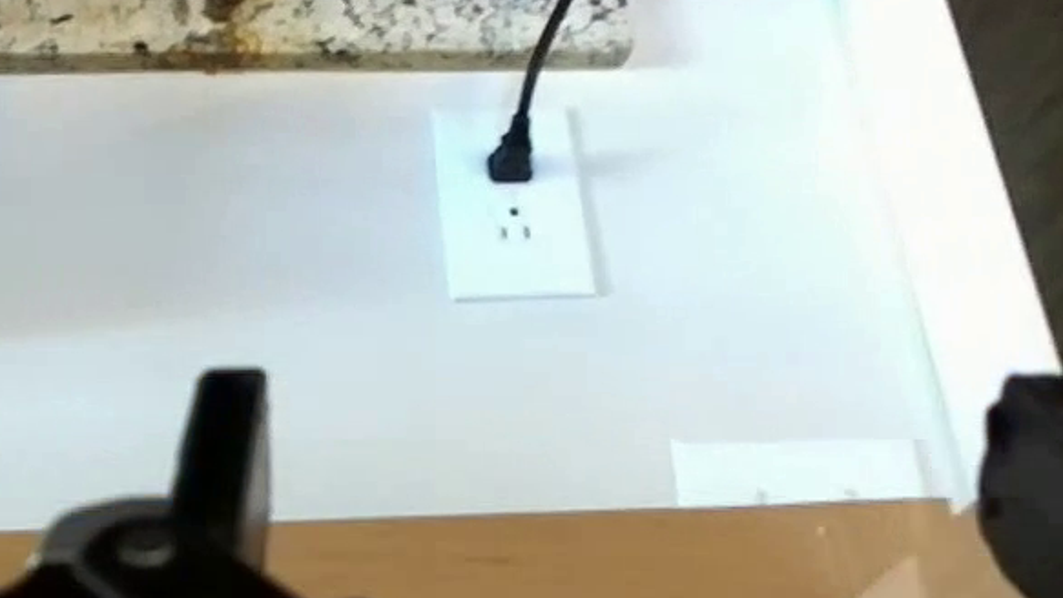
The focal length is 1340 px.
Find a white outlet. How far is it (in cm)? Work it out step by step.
Location: (516, 256)
Edge pixels: (437, 209), (586, 196)
Span in the image = √((586 − 437)² + (209 − 196)²) = 150 px
Real span ≈ 8.4 cm
Depth = focal length × real span / span in the image = 1340 × 8.4 / 150 = 75.0 cm
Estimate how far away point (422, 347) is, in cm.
69.8
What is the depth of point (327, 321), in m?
0.702
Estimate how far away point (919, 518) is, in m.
0.334
